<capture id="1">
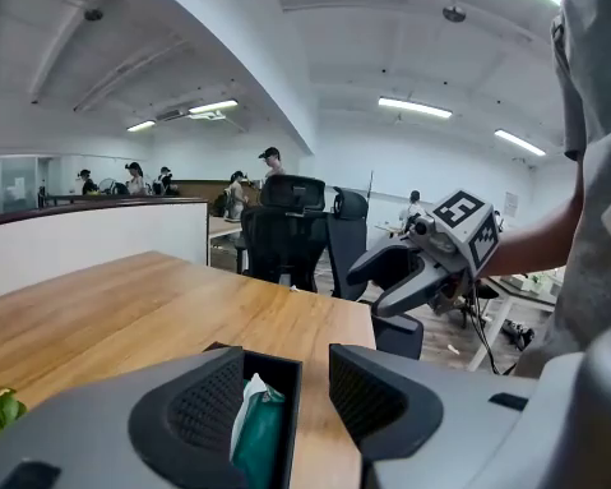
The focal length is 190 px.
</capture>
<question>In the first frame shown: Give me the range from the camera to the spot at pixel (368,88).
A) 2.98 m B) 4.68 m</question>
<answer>A) 2.98 m</answer>
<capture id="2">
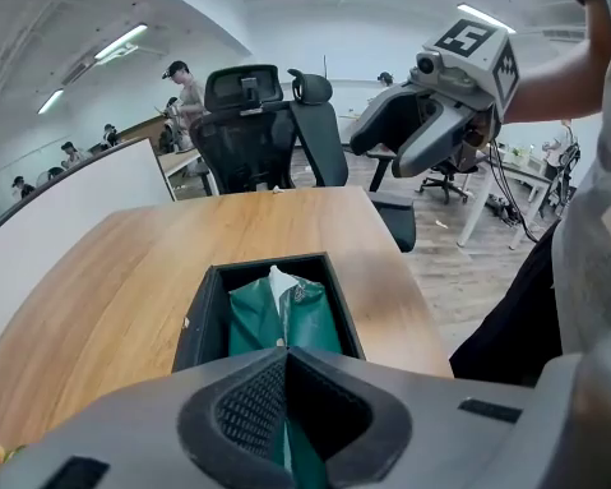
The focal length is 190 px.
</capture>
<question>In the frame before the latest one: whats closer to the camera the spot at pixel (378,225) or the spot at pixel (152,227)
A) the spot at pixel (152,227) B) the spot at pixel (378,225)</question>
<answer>A) the spot at pixel (152,227)</answer>
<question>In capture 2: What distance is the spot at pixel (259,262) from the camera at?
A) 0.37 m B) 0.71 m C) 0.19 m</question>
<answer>C) 0.19 m</answer>
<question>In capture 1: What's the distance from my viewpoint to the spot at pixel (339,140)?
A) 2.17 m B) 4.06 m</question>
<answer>B) 4.06 m</answer>
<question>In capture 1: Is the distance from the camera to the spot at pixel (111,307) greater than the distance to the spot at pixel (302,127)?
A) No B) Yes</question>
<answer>A) No</answer>
